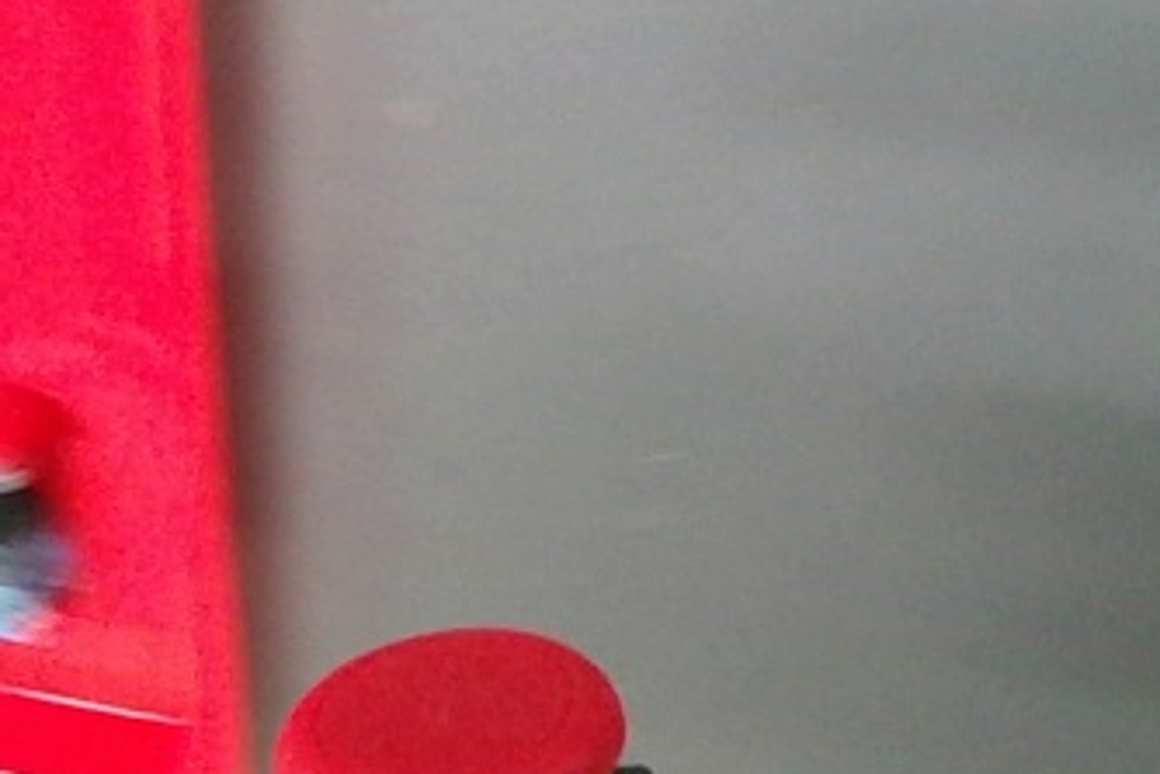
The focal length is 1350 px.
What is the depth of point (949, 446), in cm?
36.1
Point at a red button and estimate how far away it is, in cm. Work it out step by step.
Pixel: (439, 751)
Edges: (279, 751), (619, 751)
Span in pixels = 619 − 279 = 340 px
Real span ≈ 3.5 cm
Depth = focal length × real span ÷ span in pixels = 1350 × 3.5 ÷ 340 = 13.9 cm
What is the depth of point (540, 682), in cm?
14.4
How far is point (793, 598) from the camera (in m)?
0.39
